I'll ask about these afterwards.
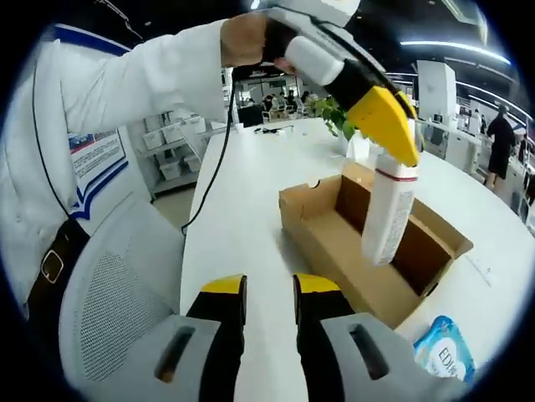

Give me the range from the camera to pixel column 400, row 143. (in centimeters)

7

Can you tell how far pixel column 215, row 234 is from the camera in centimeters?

39

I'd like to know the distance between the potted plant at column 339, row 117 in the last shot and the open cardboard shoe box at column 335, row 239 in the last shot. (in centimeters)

48

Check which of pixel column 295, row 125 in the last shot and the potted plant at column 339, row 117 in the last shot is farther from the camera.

pixel column 295, row 125 in the last shot

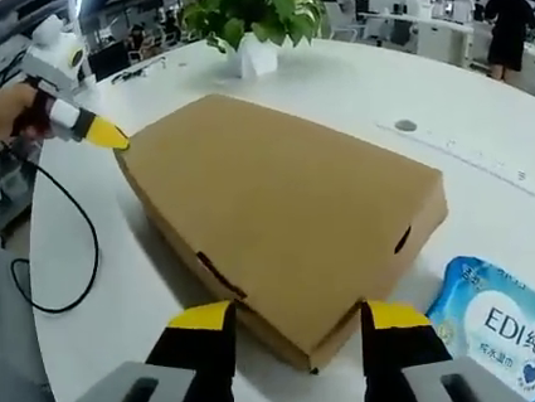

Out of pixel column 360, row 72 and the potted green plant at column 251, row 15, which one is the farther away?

pixel column 360, row 72

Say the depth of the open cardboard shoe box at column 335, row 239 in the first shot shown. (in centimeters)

32

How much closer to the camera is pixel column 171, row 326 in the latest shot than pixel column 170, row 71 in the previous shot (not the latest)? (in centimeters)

4

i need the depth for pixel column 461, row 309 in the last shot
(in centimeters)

14

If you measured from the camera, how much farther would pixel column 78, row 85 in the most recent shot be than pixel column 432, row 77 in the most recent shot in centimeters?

112

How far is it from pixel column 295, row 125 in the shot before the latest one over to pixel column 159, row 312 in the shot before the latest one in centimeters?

154

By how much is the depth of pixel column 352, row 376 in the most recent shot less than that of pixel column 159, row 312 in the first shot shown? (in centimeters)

6

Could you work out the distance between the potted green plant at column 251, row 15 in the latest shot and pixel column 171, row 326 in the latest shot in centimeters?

64

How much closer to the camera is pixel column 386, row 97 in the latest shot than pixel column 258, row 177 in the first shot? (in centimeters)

14

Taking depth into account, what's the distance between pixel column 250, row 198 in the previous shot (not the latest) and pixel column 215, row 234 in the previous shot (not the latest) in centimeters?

16

